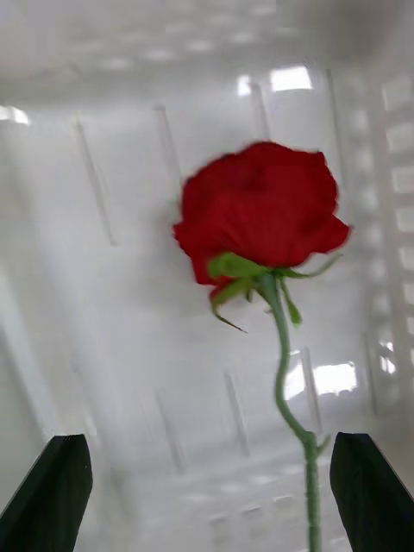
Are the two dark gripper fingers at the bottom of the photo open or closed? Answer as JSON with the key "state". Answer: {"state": "open"}
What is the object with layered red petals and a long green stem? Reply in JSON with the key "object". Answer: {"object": "rose"}
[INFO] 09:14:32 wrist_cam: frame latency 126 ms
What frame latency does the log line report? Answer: The log line reports a frame latency of 126 ms.
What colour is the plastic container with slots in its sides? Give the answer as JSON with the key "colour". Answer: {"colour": "white"}
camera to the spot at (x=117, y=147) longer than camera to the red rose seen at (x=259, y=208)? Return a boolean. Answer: True
